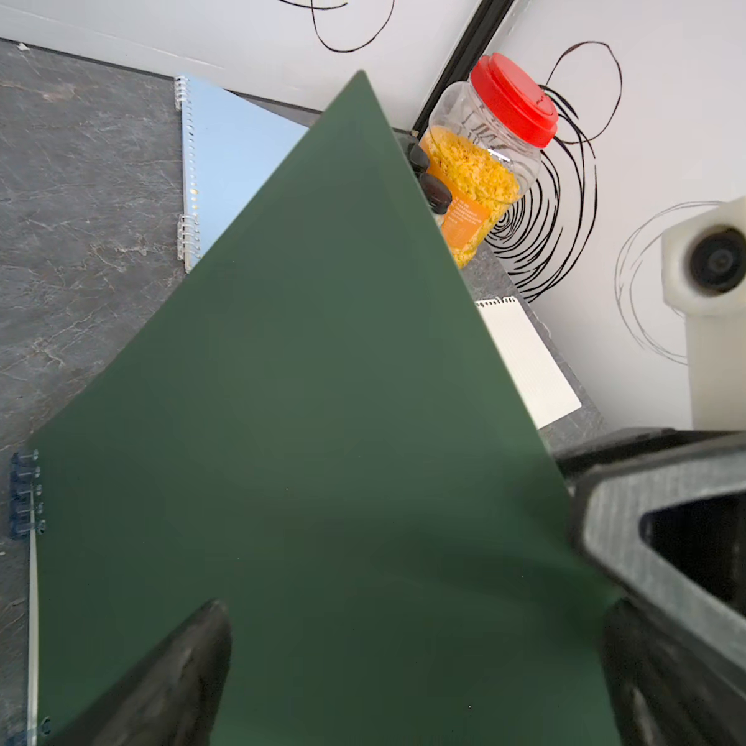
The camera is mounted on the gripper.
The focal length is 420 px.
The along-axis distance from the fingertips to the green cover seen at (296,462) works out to 4.5 cm.
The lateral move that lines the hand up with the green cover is 3.9 cm left.
